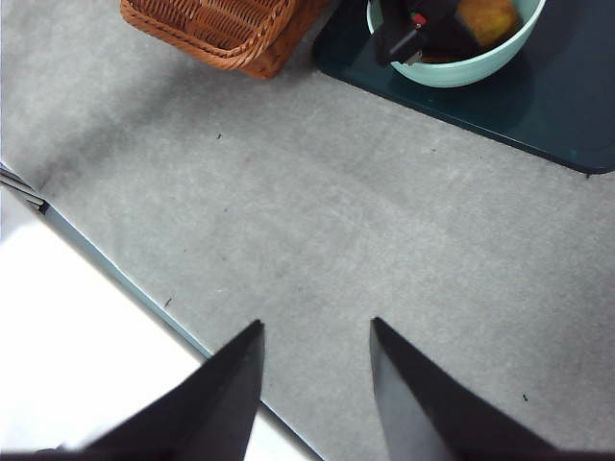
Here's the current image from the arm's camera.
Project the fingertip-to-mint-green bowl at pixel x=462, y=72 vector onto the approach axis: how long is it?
20.1 centimetres.
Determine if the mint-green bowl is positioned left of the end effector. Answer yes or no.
No.
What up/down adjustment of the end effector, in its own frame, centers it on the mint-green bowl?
6.5 centimetres up.
